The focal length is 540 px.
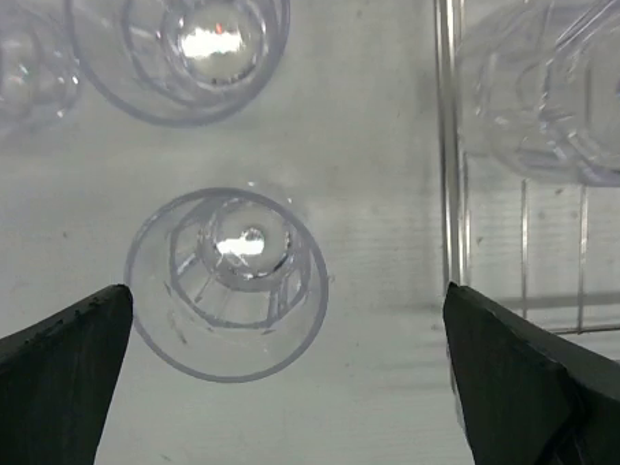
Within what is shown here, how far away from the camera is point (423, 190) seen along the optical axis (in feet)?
0.947

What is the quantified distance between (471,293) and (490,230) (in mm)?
165

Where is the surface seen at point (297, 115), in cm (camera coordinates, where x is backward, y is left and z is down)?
(-28.2, 0.6, -6.2)

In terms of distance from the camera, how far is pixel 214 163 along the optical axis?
28.9 cm

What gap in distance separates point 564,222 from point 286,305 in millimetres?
161

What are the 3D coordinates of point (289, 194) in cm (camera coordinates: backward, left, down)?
(-29.2, 1.1, -2.0)

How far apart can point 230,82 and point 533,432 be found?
0.231 metres

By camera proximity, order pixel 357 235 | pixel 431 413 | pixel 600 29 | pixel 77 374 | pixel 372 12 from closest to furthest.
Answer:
pixel 77 374
pixel 600 29
pixel 372 12
pixel 357 235
pixel 431 413

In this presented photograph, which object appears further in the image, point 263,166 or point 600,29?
point 263,166

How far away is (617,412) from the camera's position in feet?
0.235

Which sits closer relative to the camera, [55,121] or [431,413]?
[55,121]

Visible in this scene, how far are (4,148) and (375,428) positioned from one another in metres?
0.267

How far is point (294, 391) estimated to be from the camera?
1.049 ft

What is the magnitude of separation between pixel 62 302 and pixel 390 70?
22.7cm

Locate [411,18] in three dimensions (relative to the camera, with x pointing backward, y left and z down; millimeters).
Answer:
(-268, -51, -108)

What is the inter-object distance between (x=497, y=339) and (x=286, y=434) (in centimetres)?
24.2

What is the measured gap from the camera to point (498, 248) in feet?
0.966

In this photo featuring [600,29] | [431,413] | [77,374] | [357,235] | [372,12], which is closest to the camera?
[77,374]

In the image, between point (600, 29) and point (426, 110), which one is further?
point (426, 110)

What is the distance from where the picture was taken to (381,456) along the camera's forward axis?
0.328 m

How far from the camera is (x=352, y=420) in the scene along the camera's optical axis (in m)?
0.323

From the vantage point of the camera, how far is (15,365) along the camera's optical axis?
3.53 inches

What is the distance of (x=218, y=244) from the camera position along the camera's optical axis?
0.299m
